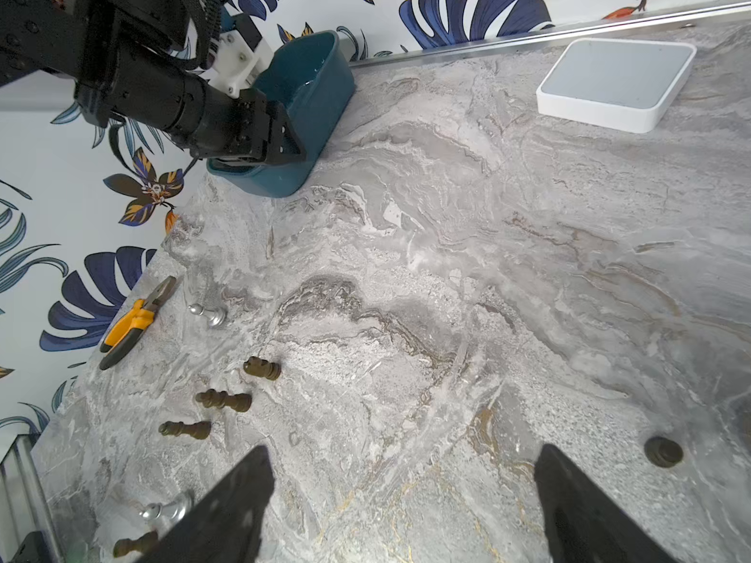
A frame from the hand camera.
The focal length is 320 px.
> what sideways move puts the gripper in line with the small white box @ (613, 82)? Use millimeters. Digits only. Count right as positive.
179
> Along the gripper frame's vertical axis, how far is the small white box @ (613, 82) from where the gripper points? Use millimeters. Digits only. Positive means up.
107
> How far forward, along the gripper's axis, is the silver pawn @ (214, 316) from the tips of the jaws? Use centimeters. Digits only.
29.6
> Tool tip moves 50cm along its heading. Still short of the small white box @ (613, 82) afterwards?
no
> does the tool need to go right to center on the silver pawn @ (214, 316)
no
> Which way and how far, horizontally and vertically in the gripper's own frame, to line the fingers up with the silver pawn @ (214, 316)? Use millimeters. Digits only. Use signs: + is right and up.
[-255, -140]
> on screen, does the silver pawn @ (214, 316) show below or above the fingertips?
above
